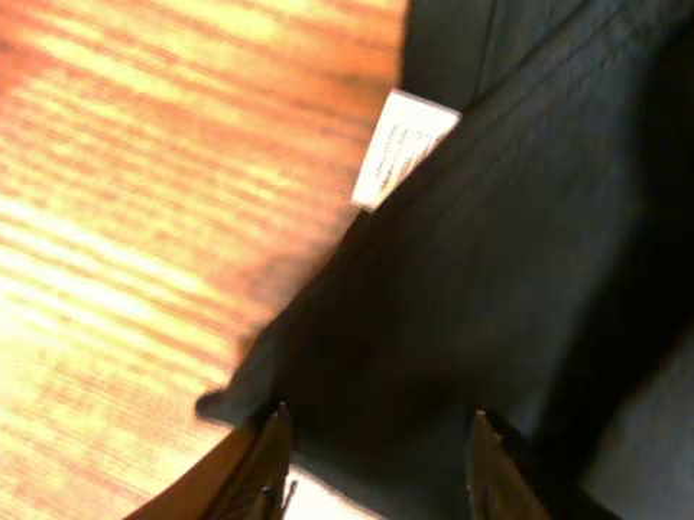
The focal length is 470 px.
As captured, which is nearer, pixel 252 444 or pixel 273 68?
pixel 252 444

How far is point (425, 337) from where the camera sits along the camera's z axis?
11.8cm

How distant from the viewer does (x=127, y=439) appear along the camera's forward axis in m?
0.144

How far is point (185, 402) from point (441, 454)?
0.073 meters

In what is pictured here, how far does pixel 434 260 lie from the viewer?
11.4 cm

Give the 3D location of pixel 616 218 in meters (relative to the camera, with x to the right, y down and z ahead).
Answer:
(0.063, -0.010, 0.104)

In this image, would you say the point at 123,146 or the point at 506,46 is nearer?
the point at 506,46

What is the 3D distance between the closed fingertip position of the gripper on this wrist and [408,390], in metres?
0.028

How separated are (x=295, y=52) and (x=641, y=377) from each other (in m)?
0.113

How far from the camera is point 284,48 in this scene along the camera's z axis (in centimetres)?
11.2

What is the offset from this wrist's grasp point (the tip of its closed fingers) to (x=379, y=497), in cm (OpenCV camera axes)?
(0.3, 3.1, 3.3)

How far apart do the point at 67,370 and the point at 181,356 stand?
0.038 meters

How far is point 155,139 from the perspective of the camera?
12.4 centimetres

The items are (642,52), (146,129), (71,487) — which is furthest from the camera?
(71,487)

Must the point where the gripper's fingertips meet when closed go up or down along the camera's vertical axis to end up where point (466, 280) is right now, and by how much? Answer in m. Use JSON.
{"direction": "up", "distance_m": 0.029}

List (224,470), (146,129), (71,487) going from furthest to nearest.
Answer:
(71,487), (146,129), (224,470)

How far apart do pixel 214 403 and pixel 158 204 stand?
0.187 feet

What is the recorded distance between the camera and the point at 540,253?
109mm

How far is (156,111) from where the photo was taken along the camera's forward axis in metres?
0.122

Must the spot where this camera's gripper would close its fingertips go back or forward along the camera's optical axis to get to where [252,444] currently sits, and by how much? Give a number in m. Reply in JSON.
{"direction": "back", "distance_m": 0.020}

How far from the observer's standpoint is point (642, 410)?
10.8 cm

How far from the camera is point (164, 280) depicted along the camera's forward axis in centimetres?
13.1

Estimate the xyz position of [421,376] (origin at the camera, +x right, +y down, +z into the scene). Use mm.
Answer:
(19, 30, 120)

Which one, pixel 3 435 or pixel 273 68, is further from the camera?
pixel 3 435

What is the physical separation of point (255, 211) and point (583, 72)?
83mm

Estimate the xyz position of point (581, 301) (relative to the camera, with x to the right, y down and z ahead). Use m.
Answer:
(0.057, 0.010, 0.109)
